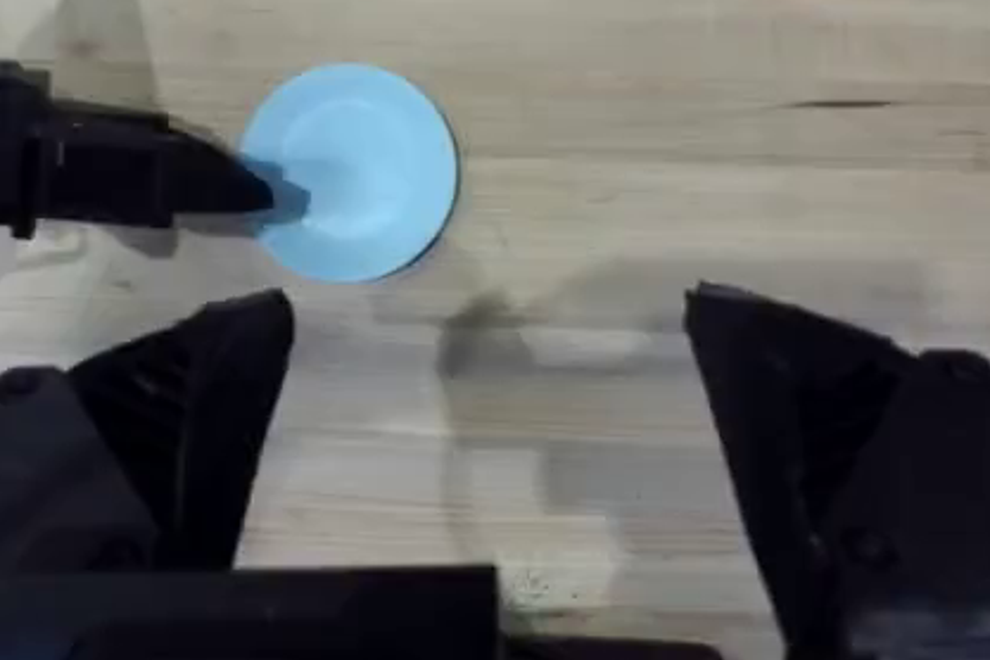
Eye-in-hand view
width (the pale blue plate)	11.7 centimetres
